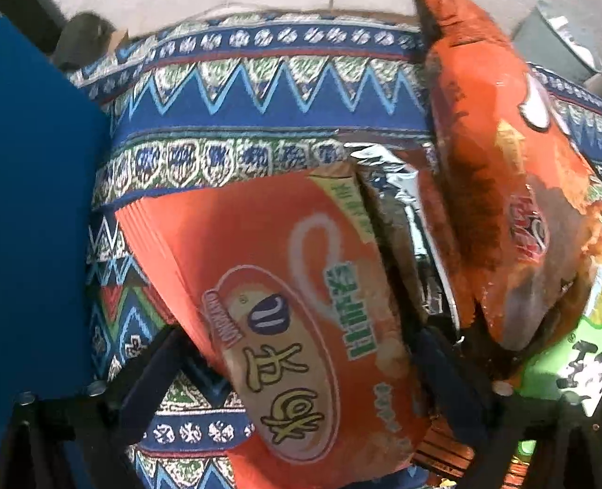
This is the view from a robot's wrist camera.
Need to know if the spot at (222, 205) is further from the camera than the spot at (100, 55). no
i need the depth for the spot at (222, 206)
Report lengths in inches. 4.0
Which object, the spot at (216, 181) or the spot at (331, 252), has more distance to the camera? spot at (216, 181)
How far does the camera sit from the spot at (183, 257)? Report lengths in inches. 3.7
Can you tell how far the spot at (138, 202) is from the camera? Report lengths in inches. 3.8
